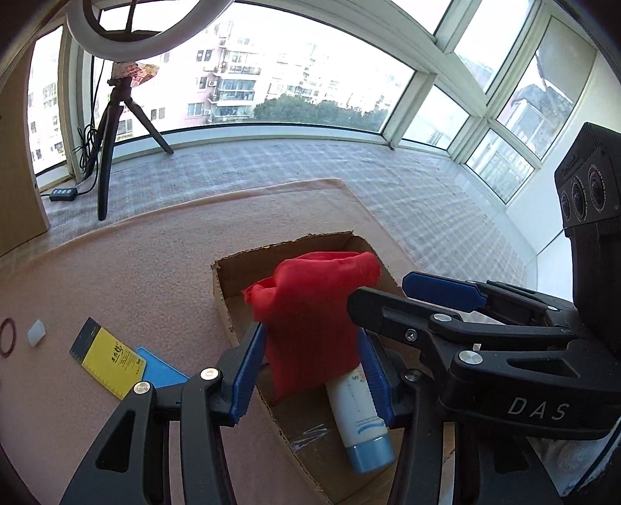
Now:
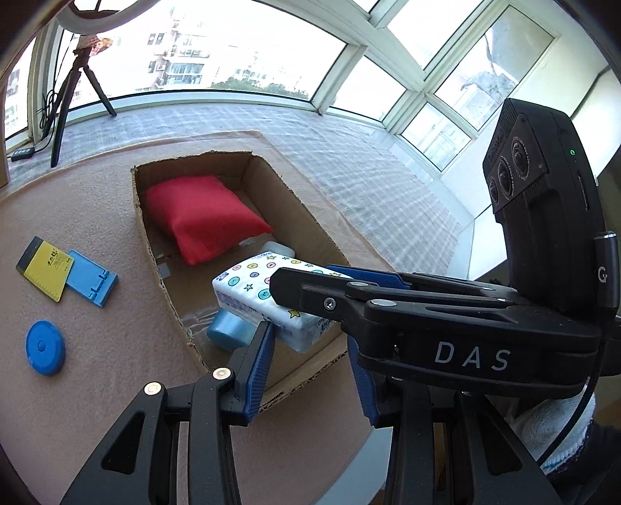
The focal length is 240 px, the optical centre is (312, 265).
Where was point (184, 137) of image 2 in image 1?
[258, 189]
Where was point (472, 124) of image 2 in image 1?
[534, 152]
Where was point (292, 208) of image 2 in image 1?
hidden
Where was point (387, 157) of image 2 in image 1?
[460, 196]
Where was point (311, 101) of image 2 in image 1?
[382, 134]
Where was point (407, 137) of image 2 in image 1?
[472, 166]
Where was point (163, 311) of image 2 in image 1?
[263, 425]
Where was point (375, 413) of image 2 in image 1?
on the gripper
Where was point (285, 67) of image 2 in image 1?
[356, 97]
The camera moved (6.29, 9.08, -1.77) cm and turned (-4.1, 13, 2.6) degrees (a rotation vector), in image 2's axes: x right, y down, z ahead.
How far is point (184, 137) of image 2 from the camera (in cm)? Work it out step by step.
Match in image 1: (258, 189)
Lens distortion: too large to triangulate
Depth ≈ 34.4 cm
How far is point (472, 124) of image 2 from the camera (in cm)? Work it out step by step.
Match in image 1: (534, 152)
Lens distortion: too large to triangulate
Depth ≈ 100.8 cm
